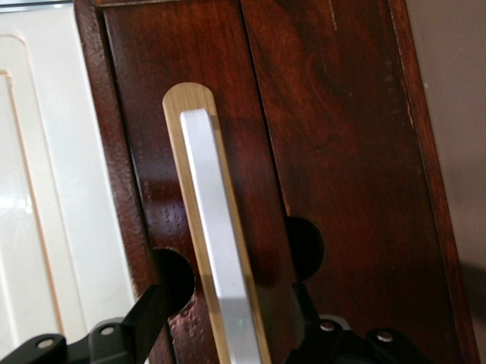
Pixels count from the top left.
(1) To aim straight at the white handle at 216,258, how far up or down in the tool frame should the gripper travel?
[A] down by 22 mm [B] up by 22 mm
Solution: [B]
